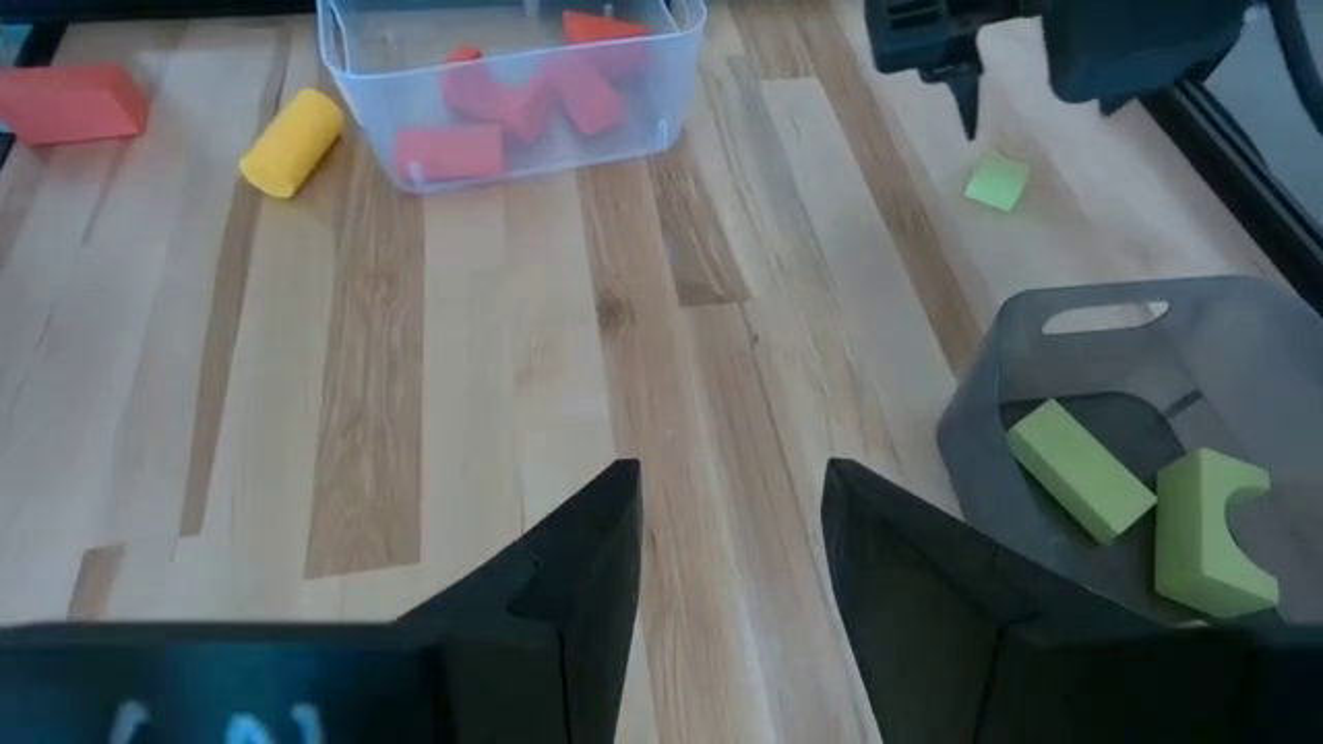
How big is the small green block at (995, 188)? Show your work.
Actual size ≈ 3.2 cm
Edges: (988, 206), (1007, 158)
Size in the image = √((1007 - 988)² + (206 - 158)²) = 52 px
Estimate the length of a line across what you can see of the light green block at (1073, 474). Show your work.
Actual size ≈ 3.2 cm
Edges: (1052, 496), (1102, 446)
Size in the image = √((1102 - 1052)² + (496 - 446)²) = 71 px
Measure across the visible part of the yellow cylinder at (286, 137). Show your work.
Actual size ≈ 3.3 cm
Edges: (268, 124), (317, 162)
Size in the image = √((317 - 268)² + (162 - 124)²) = 62 px
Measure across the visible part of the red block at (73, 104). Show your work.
Actual size ≈ 4.0 cm
Edges: (72, 68), (76, 142)
Size in the image = √((76 - 72)² + (142 - 68)²) = 74 px
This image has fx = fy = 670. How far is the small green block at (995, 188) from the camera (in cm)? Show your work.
Distance from the camera = focal length · actual size / size in the image = 670 · 3.2 / 52 = 41.2 cm
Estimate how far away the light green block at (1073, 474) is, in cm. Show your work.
Distance from the camera = focal length · actual size / size in the image = 670 · 3.2 / 71 = 30.2 cm
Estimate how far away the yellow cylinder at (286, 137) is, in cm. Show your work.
Distance from the camera = focal length · actual size / size in the image = 670 · 3.3 / 62 = 35.7 cm
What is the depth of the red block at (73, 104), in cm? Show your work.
Distance from the camera = focal length · actual size / size in the image = 670 · 4.0 / 74 = 36.2 cm
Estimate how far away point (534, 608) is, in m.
0.060
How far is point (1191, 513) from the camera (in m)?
0.277
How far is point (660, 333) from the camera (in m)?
0.344
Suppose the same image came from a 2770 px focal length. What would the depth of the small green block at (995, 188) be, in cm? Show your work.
Distance from the camera = focal length · actual size / size in the image = 2770 · 3.2 / 52 = 170.5 cm
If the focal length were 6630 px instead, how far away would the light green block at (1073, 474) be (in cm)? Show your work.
Distance from the camera = focal length · actual size / size in the image = 6630 · 3.2 / 71 = 298.8 cm
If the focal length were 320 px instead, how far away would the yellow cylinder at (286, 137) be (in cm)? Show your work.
Distance from the camera = focal length · actual size / size in the image = 320 · 3.3 / 62 = 17.0 cm
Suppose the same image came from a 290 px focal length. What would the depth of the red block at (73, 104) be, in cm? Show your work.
Distance from the camera = focal length · actual size / size in the image = 290 · 4.0 / 74 = 15.7 cm
